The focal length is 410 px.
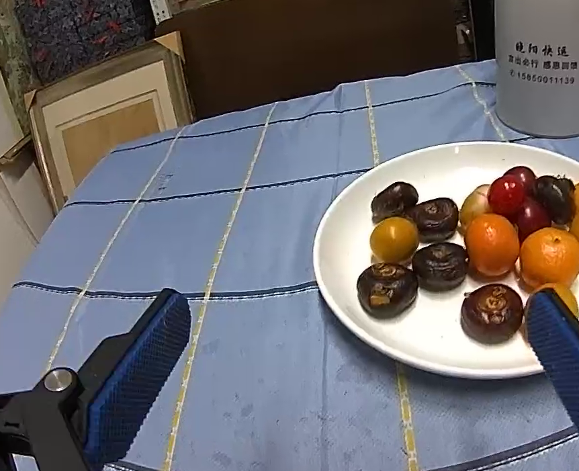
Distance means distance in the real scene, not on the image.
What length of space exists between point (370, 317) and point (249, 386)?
0.321ft

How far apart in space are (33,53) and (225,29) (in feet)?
2.644

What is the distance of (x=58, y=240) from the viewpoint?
0.495 m

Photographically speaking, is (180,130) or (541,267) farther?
(180,130)

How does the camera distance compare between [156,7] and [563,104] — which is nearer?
[563,104]

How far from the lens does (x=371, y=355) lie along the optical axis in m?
0.270

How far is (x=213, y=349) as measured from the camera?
0.312 m

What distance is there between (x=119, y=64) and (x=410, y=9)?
90.4 cm

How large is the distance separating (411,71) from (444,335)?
3.461 feet

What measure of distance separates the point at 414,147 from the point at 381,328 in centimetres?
26.6

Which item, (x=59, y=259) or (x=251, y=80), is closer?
(x=59, y=259)

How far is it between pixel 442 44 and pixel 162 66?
2.773ft

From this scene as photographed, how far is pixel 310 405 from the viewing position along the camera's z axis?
10.02 inches

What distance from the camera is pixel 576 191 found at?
0.883ft

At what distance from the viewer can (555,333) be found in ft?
0.283

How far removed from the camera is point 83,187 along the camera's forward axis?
1.969ft

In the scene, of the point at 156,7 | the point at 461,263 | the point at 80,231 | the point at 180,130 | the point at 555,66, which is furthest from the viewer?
the point at 156,7

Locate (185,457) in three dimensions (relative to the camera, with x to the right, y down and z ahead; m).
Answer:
(-0.074, 0.150, 0.245)

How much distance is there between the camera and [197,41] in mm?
1124

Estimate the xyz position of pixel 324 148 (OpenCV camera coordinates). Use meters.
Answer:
(0.042, -0.108, 0.506)

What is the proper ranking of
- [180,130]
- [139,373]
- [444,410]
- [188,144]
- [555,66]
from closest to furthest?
[139,373]
[444,410]
[555,66]
[188,144]
[180,130]

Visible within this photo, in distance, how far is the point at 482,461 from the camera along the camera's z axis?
0.625ft

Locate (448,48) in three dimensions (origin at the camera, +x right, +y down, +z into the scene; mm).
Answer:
(461, -549, 1066)
